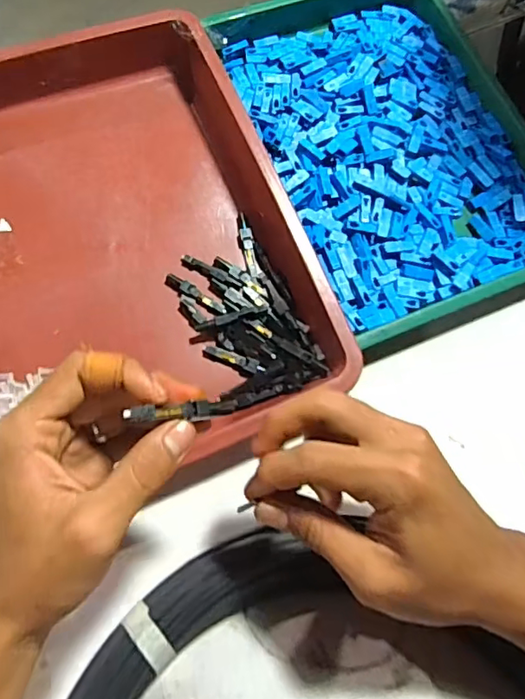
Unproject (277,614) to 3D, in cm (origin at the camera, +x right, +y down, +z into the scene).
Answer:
(0.8, 14.5, 34.5)

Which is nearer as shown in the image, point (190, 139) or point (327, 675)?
point (327, 675)

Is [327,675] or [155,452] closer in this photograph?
[155,452]

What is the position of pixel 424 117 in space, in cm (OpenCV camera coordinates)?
(14.4, -20.9, 47.0)

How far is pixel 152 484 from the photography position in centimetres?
25.2

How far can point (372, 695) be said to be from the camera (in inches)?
12.71

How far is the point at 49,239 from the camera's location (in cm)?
42.5

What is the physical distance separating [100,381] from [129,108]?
306 millimetres

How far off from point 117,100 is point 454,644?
45.4cm

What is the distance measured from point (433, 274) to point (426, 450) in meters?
0.210

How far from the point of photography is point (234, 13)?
1.485ft

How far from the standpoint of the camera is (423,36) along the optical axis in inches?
19.13

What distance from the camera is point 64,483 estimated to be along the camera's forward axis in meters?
0.251

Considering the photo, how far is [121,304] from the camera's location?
0.422 m

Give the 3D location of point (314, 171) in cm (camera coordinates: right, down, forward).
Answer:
(4.2, -14.9, 43.9)

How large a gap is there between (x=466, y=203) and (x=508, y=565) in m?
0.298

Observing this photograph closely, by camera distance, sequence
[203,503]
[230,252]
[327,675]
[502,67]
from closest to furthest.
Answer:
1. [327,675]
2. [203,503]
3. [230,252]
4. [502,67]

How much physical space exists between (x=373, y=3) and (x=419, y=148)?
0.166 m

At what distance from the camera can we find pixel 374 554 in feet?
0.881

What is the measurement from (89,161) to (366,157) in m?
0.235

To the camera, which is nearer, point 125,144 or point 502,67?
point 125,144

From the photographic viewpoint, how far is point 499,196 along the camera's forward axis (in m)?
0.462

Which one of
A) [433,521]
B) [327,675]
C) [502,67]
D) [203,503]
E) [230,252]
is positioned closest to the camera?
[433,521]
